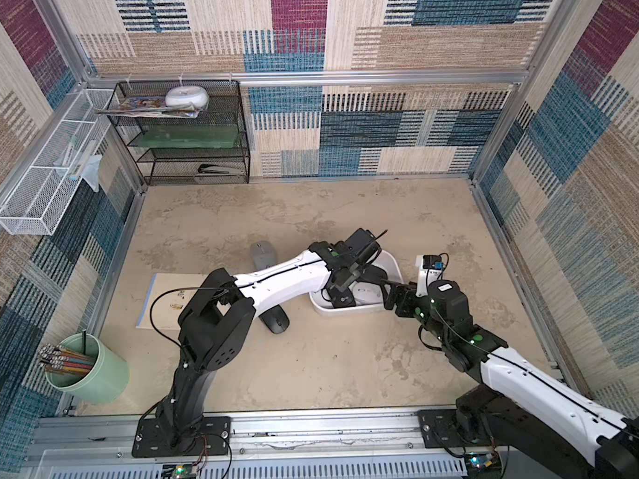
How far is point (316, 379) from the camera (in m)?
0.82
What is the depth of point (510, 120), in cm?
106.4
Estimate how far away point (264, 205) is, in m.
1.16
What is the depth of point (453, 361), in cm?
63.1
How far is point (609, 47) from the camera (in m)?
0.73
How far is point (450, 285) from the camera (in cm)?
66.4
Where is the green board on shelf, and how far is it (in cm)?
(186, 136), 98.6 cm
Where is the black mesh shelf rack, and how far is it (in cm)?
(193, 131), 109.2 cm
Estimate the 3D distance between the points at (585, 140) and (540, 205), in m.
0.21
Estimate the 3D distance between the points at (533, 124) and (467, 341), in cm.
68.1
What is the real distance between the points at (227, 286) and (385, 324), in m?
0.54
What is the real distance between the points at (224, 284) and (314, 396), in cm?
44.0
